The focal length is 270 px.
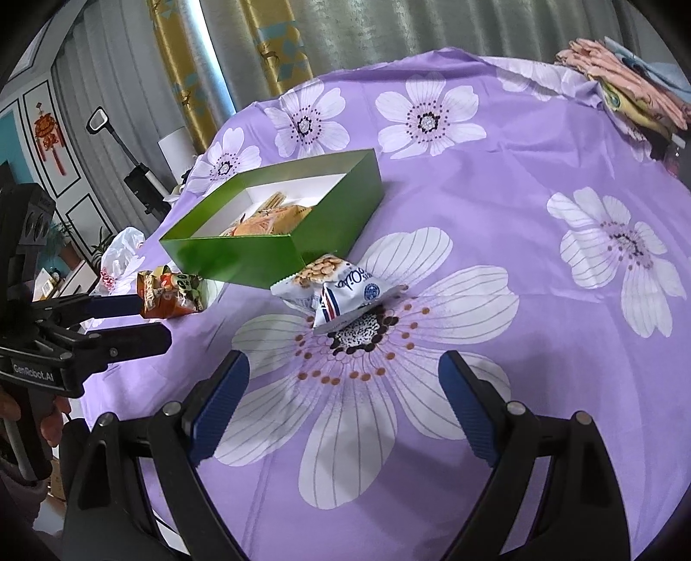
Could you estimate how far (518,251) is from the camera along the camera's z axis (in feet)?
0.694

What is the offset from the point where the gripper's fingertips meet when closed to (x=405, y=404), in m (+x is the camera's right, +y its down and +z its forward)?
(0.034, 0.038, 0.017)

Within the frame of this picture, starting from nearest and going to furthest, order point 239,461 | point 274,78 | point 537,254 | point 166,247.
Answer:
point 239,461 < point 537,254 < point 166,247 < point 274,78

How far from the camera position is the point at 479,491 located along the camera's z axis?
0.304 ft

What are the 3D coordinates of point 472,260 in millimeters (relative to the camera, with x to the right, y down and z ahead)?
(113, -19, 221)

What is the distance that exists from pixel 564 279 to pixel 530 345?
0.083 meters

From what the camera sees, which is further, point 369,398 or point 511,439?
point 369,398

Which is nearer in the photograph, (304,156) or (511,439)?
(511,439)

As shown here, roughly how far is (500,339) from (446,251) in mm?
106

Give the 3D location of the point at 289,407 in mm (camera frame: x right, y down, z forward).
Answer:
(-40, 86, 165)

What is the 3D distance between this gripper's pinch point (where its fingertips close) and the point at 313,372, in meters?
0.065

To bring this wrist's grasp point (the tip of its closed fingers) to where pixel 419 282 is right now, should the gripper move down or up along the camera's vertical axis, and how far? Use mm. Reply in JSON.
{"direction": "up", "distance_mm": 37}

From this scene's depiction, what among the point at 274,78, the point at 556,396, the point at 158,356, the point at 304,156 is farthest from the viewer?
the point at 274,78

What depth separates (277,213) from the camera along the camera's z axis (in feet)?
0.893

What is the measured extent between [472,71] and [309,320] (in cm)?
56.5

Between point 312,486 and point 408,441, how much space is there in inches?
2.43

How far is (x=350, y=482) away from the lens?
0.117m

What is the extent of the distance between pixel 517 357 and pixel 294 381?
15.7 cm

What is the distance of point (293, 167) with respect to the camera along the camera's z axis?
1.236ft

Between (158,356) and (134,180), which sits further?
(134,180)

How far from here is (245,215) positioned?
1.448 ft

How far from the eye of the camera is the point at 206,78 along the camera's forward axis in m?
0.804

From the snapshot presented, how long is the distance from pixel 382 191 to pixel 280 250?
0.643ft

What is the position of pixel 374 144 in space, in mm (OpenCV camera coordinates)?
(61, -304, 529)

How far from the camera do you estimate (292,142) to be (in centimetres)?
59.2

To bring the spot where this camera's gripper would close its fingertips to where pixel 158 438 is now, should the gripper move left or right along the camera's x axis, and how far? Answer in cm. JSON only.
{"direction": "left", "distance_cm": 5.5}

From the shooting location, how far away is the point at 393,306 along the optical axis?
208mm
